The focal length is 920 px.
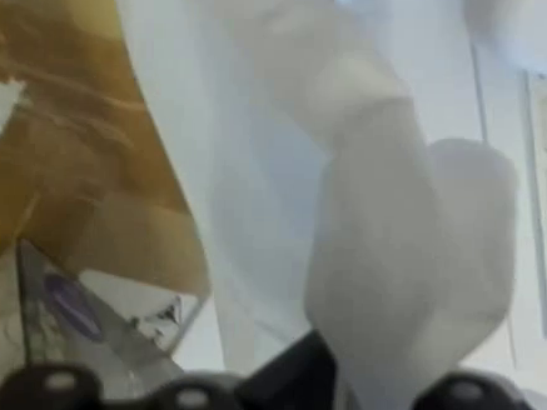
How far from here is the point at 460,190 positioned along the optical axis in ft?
0.487

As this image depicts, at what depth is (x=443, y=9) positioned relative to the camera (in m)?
0.382

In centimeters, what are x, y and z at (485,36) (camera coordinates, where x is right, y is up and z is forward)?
(5.0, 4.0, 22.8)

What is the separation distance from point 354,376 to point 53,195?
17.9 centimetres

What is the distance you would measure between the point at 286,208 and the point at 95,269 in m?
0.168

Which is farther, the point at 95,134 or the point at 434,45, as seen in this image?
the point at 434,45

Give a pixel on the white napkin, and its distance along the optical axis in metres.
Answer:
(287,99), 0.152 metres

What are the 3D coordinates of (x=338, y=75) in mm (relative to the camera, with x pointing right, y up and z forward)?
(10, 21, 150)

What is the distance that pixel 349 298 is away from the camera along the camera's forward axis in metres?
0.144

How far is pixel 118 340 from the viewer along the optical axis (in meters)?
0.310

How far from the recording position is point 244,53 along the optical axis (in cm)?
15.8

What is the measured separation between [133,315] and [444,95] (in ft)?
0.562

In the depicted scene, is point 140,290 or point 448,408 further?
point 140,290

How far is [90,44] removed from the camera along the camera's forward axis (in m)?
0.280

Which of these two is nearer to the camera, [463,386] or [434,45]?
[463,386]

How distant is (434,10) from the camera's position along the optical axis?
14.99 inches

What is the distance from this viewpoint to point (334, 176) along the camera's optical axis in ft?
0.484
